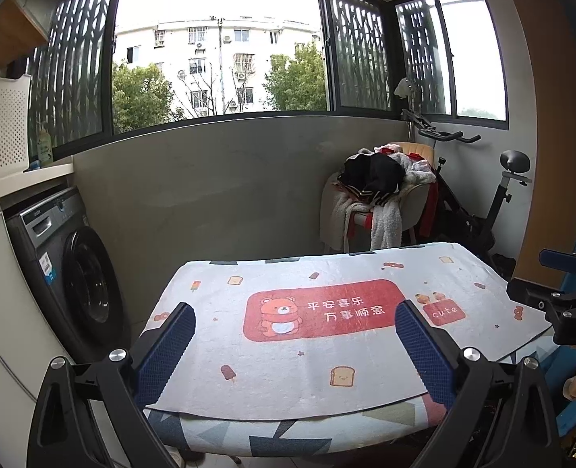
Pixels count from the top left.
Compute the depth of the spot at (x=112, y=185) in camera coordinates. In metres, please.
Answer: 0.9 metres
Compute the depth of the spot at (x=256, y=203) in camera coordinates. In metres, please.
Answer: 1.4 metres
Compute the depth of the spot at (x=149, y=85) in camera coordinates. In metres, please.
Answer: 1.0 metres
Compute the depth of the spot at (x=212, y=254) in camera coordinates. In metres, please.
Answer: 1.3 metres
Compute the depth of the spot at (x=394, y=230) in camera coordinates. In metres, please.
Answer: 1.1 metres
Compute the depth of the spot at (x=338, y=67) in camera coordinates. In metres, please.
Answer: 1.5 metres
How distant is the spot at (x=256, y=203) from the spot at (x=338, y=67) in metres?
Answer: 1.2 metres
